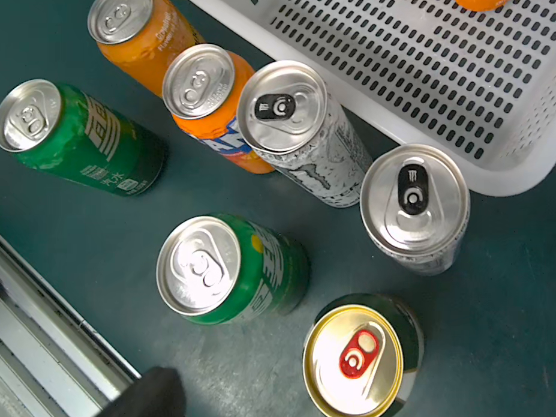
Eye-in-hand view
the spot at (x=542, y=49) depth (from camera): 315 millimeters.
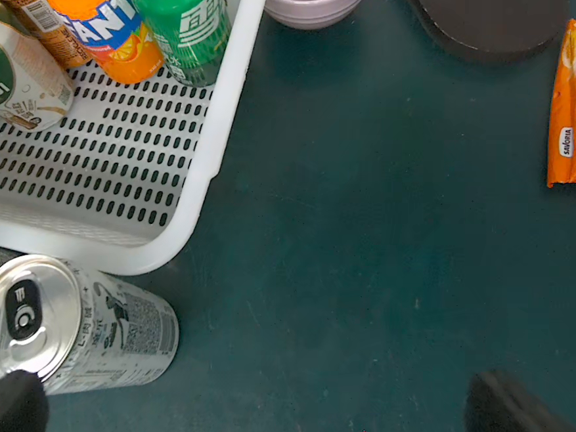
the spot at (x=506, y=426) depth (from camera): 93 millimeters.
